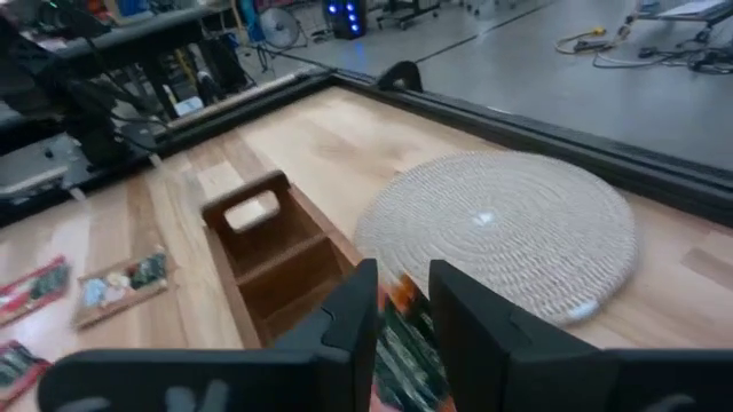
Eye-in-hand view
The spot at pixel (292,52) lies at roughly 472.2 centimetres from the camera.
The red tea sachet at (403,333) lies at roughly 15.7 centimetres from the camera.
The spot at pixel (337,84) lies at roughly 63.8 centimetres from the camera.
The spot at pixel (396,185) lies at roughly 34.5 centimetres from the camera.
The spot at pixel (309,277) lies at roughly 25.4 centimetres from the camera.
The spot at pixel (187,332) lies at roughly 27.0 centimetres from the camera.
